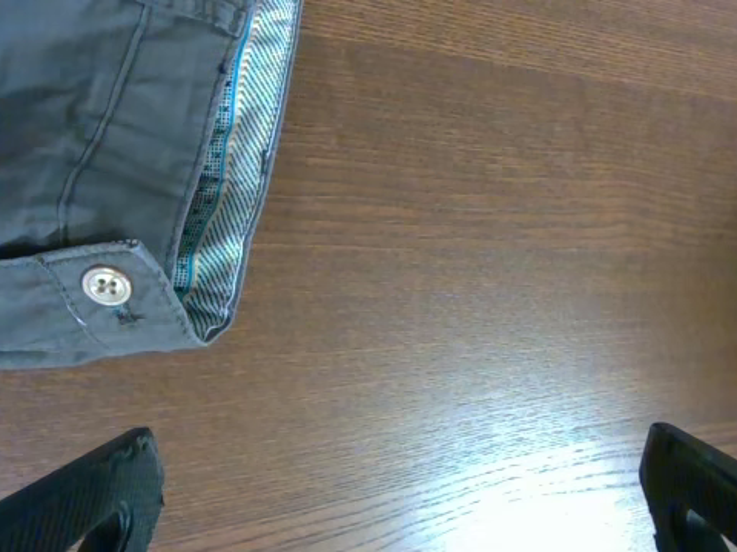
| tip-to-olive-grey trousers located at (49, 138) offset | Left 12.3cm, up 4.0cm, forward 10.5cm. |
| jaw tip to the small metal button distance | 12.6cm. |
